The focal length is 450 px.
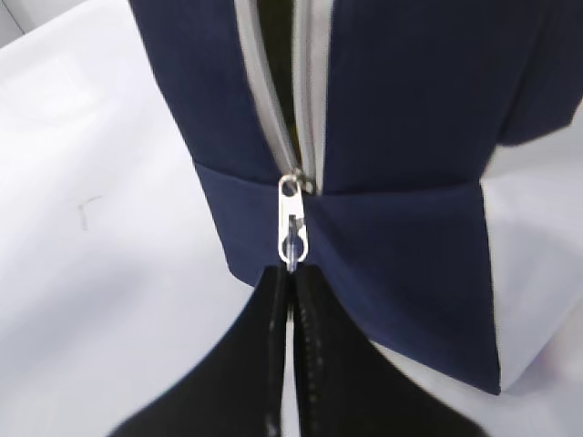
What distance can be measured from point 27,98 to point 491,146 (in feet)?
1.67

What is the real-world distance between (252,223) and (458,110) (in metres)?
0.09

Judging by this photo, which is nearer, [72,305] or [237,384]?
[237,384]

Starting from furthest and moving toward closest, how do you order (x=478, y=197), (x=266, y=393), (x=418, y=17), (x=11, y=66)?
(x=11, y=66)
(x=478, y=197)
(x=418, y=17)
(x=266, y=393)

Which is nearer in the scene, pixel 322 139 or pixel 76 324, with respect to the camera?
pixel 322 139

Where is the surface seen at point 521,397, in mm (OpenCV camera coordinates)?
(92, 79, 181)

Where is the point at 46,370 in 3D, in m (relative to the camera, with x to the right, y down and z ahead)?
(-0.133, 0.091, 0.243)

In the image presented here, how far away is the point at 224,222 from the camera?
0.605 ft

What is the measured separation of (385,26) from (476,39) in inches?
0.78

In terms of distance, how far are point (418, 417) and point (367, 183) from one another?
82 millimetres

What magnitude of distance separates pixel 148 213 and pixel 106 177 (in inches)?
2.64

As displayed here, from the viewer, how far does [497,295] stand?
0.15 m

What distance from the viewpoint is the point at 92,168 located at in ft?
1.19

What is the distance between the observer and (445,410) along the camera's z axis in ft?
0.20

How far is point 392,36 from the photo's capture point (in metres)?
0.10

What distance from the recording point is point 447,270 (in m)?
0.15

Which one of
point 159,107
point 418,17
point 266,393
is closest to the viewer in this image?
point 266,393

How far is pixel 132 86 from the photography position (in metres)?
0.45

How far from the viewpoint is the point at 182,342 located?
0.770 feet

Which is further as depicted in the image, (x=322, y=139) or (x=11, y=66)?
(x=11, y=66)

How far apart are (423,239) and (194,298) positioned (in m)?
0.15

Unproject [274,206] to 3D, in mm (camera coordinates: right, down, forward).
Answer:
(-7, 2, 156)

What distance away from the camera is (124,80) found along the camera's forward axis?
46.6 cm
